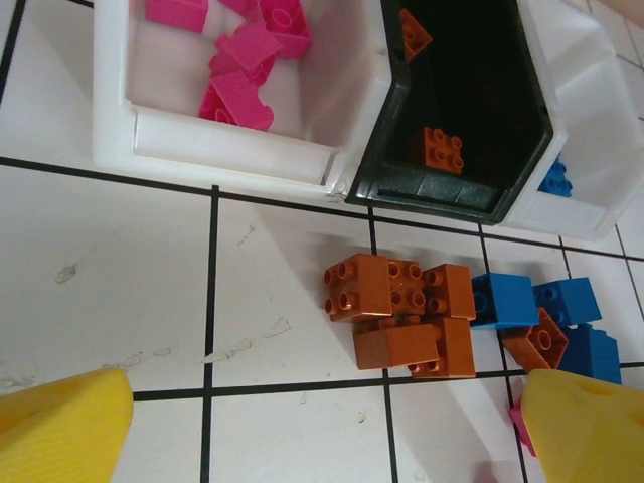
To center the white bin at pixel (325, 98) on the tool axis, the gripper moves 0.1 cm to the right and 4.6 cm up.
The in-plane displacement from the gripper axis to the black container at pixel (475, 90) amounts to 10.9 cm to the right and 4.5 cm up.
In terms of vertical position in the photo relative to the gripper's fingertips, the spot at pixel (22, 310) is further up.
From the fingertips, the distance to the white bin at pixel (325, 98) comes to 17.4 cm.
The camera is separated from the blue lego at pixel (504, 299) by 24.4 cm.
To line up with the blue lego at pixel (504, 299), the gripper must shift right.
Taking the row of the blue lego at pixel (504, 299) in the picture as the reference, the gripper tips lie below it.
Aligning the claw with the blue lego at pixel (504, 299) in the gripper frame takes 11.2 cm to the right and 6.7 cm down.
